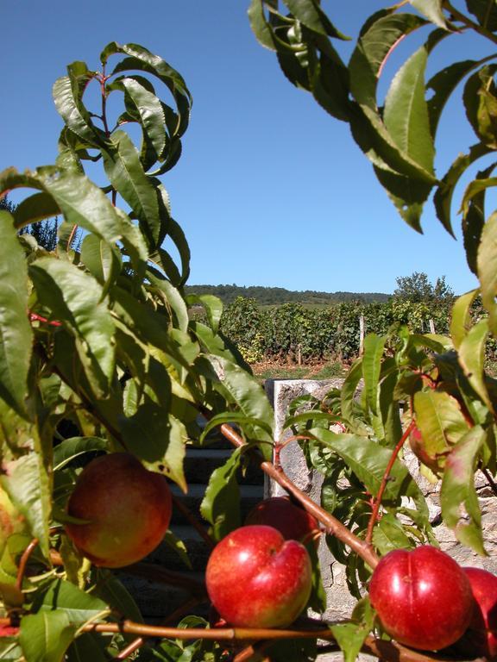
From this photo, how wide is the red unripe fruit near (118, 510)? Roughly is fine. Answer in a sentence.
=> The width of the red unripe fruit near (118, 510) is 62 millimeters.
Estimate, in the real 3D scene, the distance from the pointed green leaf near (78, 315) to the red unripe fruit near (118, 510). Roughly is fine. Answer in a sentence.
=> A string stretched from the pointed green leaf near (78, 315) to the red unripe fruit near (118, 510) would measure 122 millimeters.
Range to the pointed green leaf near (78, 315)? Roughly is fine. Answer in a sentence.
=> Measured from the camera, the pointed green leaf near (78, 315) is 556 millimeters away.
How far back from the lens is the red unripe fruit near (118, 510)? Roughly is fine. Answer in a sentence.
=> Judging by eye, the red unripe fruit near (118, 510) is 590 millimeters from the camera.
